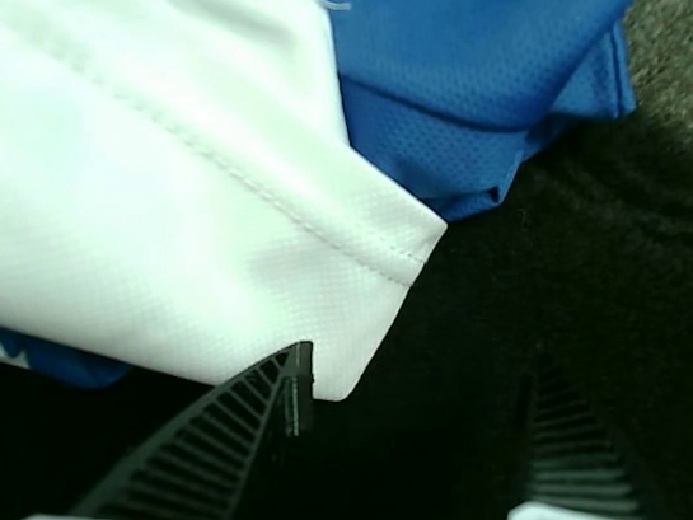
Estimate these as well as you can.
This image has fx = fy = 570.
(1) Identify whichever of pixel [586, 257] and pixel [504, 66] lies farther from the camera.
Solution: The more distant is pixel [586, 257].
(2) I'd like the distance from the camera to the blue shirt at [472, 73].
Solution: 9.7 centimeters.
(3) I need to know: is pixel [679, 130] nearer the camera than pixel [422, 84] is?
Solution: No
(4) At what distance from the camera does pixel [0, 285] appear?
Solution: About 8.8 centimeters.
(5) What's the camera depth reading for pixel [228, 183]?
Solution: Estimated at 10.2 centimeters.
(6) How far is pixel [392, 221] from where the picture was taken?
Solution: Roughly 11.3 centimeters.
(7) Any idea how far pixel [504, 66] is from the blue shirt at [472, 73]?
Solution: About 0.5 centimeters, straight-line.
